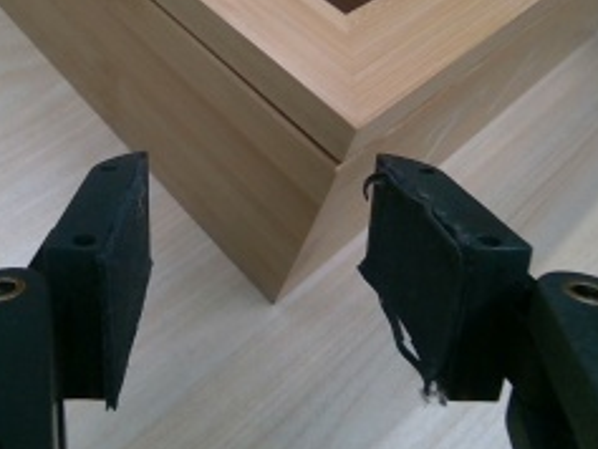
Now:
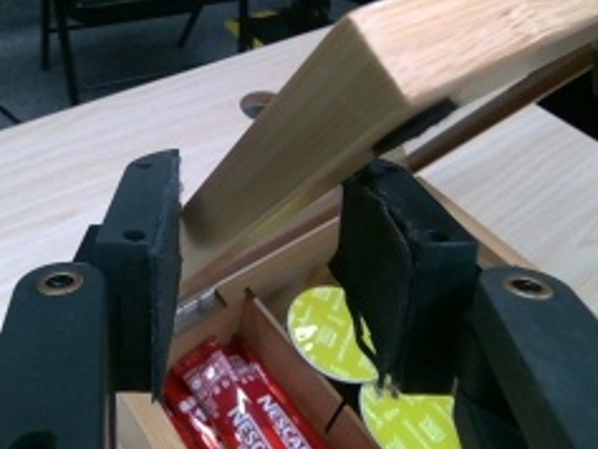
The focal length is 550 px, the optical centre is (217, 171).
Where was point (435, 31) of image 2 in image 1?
moved
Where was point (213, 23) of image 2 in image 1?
out of view
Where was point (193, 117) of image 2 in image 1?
out of view
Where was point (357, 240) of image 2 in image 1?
on the gripper
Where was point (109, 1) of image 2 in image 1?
out of view
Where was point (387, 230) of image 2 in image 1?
on the gripper
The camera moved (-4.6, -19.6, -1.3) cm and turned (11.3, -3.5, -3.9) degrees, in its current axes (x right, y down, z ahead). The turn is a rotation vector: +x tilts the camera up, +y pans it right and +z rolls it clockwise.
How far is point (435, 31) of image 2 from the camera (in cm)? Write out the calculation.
Same point in image 1: it moved, so can't triangulate
Estimated depth: about 6.3 cm
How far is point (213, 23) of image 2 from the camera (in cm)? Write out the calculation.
Same point in image 1: out of view, so can't triangulate
Estimated depth: about 186.6 cm
